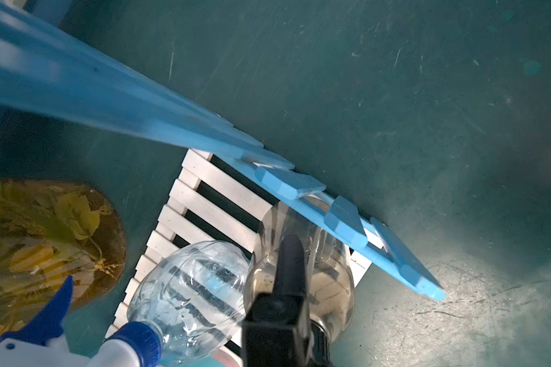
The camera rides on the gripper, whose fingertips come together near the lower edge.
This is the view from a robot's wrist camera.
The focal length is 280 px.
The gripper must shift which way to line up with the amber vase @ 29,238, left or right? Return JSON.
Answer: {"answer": "left"}
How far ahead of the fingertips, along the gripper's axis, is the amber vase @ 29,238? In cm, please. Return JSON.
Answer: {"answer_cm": 14.1}
